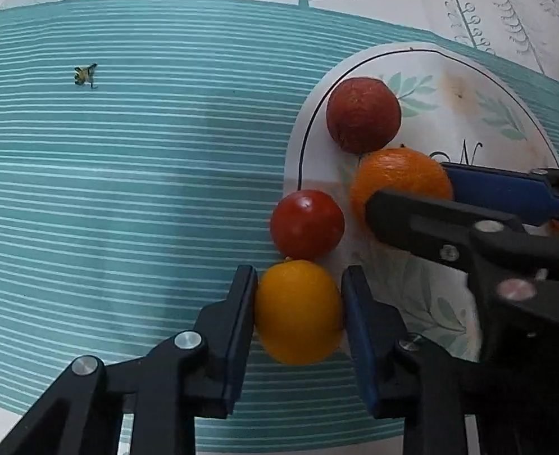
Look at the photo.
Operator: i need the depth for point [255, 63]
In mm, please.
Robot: 159
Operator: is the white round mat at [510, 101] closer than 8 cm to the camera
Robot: Nope
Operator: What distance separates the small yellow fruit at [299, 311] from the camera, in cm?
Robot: 10.8
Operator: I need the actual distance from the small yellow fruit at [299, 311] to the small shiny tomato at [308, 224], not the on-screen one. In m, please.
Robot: 0.032
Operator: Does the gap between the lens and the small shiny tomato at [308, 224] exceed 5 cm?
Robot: Yep
